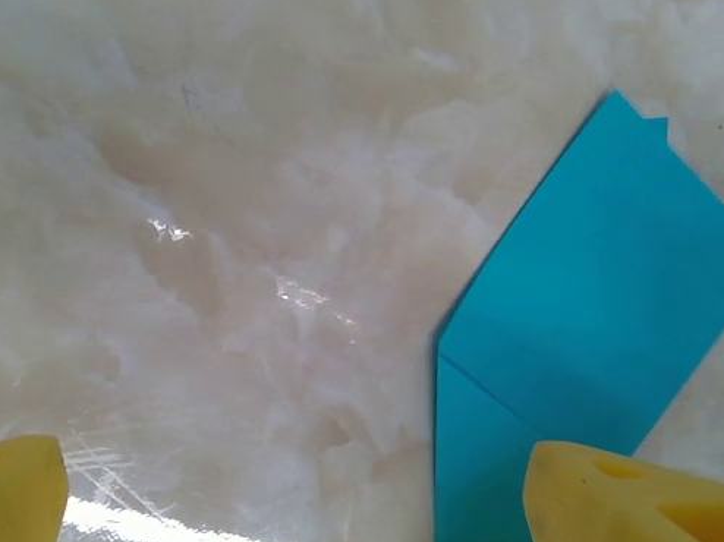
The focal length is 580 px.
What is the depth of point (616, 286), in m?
0.19
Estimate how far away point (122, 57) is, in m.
0.13
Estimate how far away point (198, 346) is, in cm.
14.7
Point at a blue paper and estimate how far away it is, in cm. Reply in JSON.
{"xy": [622, 270], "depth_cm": 19.4}
